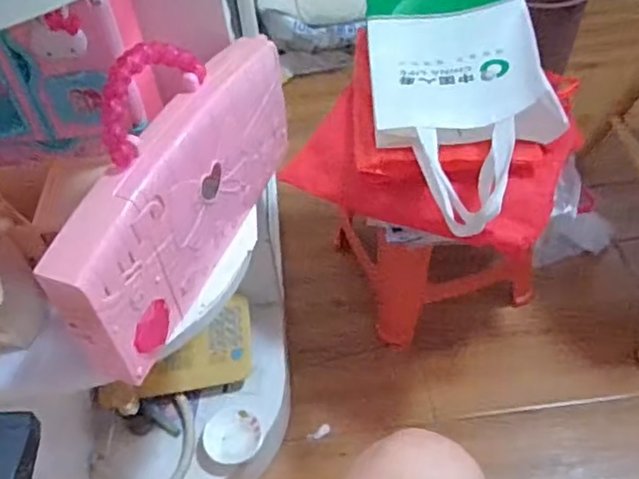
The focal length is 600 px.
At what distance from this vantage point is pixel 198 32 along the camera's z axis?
2.598 feet

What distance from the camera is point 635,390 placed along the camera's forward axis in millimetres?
909

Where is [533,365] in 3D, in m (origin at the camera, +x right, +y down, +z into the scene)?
(0.346, 0.204, 0.972)

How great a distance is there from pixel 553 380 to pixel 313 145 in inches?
21.52

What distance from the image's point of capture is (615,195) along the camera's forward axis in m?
1.303

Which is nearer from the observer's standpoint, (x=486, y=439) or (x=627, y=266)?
(x=486, y=439)

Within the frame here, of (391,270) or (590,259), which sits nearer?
(391,270)

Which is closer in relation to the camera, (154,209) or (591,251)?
(154,209)

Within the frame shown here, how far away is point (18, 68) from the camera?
51.9cm

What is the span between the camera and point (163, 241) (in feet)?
1.628

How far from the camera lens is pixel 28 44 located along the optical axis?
0.502 m

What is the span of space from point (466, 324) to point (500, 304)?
7.0 cm

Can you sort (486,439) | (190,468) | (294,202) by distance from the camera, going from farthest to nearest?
1. (294,202)
2. (486,439)
3. (190,468)

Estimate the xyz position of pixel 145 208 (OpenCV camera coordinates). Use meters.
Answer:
(-0.135, -0.024, 0.464)

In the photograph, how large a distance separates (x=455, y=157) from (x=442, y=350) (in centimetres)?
40.0

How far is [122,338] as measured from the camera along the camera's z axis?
47.4 cm

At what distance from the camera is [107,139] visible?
18.19 inches

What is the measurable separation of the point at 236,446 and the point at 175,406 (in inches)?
4.55

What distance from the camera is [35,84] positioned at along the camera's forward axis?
530 mm

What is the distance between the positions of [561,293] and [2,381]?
942 millimetres

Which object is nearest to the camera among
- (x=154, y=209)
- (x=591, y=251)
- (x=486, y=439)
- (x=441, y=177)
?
(x=154, y=209)

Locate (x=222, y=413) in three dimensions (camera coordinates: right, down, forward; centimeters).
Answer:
(-13.2, 23.7, 81.9)

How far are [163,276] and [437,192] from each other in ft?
0.995
